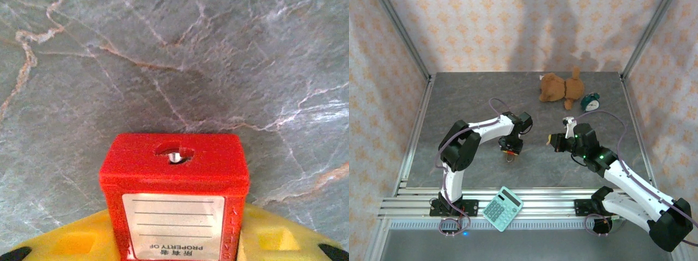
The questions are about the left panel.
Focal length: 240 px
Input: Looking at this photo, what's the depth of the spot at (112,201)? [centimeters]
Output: 6.6 cm.
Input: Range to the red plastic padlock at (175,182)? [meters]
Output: 0.061 m.
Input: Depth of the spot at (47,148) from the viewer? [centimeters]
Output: 8.5 cm.
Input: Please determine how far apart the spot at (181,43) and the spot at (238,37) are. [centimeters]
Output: 1.5 cm.
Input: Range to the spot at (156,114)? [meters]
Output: 0.075 m.
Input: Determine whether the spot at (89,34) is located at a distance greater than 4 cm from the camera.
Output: Yes.
